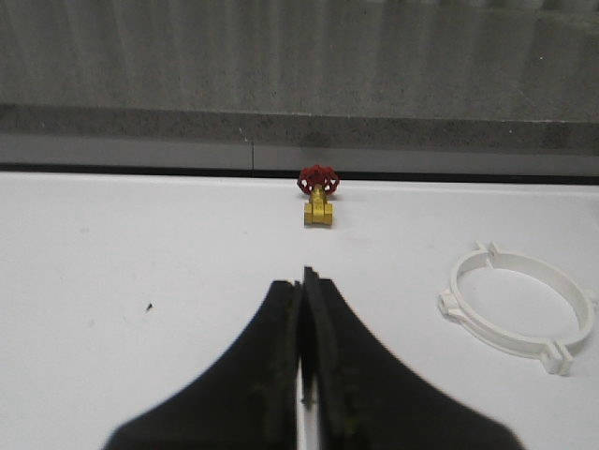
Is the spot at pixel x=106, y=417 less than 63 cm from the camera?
Yes.
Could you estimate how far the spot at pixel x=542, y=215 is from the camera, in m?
Around 0.577 m.
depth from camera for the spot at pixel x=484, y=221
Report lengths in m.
Around 0.564 m.
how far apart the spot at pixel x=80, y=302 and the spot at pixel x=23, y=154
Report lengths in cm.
Around 28.3 cm.
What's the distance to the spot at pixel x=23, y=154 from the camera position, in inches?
Around 24.2 in.
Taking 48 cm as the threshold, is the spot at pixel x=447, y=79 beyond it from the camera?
Yes.
